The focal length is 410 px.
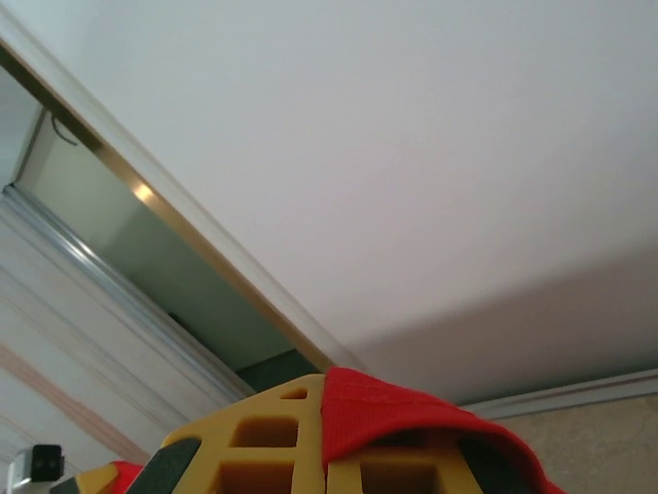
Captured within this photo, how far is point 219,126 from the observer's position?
2.287ft

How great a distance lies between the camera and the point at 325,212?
72.7 centimetres

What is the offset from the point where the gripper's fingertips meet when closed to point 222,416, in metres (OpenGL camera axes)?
(-0.019, 0.004, 0.023)

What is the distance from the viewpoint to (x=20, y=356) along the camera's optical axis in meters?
0.772

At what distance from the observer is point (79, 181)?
3.116 meters

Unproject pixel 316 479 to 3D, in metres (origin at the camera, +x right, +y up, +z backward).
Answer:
(-0.001, -0.032, -0.055)

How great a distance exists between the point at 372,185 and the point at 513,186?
211mm

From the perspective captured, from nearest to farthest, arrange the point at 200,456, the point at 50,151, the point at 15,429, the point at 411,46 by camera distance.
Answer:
1. the point at 200,456
2. the point at 411,46
3. the point at 15,429
4. the point at 50,151

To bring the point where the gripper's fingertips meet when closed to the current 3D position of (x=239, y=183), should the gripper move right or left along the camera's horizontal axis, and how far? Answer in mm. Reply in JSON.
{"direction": "left", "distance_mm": 164}

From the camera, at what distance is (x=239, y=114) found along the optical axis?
67.1cm

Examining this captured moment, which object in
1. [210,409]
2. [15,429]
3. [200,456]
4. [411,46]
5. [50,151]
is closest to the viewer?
[200,456]

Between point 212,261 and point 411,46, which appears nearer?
point 411,46

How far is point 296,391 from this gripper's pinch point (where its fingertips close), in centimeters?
1.6

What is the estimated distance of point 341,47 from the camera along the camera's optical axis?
1.817 feet

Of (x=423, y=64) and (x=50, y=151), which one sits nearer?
(x=423, y=64)

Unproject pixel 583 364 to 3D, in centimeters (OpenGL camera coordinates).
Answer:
(46.4, -21.7, -72.6)

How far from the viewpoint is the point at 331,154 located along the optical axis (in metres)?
0.654

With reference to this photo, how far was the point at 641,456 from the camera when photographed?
541mm

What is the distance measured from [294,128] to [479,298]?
437mm

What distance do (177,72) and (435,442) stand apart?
728 millimetres

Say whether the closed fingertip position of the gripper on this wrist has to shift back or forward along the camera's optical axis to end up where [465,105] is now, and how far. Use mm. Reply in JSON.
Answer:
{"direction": "forward", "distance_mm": 449}

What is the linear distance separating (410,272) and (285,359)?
10.104 ft

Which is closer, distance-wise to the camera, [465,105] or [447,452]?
[447,452]

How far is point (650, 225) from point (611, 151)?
0.421 ft

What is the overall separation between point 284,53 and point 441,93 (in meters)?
0.232

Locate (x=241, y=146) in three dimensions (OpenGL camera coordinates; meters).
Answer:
(-0.149, 0.170, -0.706)

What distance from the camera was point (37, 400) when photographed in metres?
0.764
